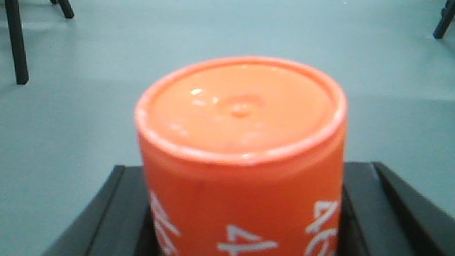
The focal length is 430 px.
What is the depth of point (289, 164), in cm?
7.3
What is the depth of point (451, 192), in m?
1.348
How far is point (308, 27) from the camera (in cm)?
216.1
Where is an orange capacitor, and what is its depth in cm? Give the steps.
Pixel: (241, 134)
Edge pixels: (146, 177), (341, 177)
Apparent span = 341 - 146 = 195 px
Actual span ≈ 3.8 cm
Depth = focal length · actual span / apparent span = 430 · 3.8 / 195 = 8.4 cm
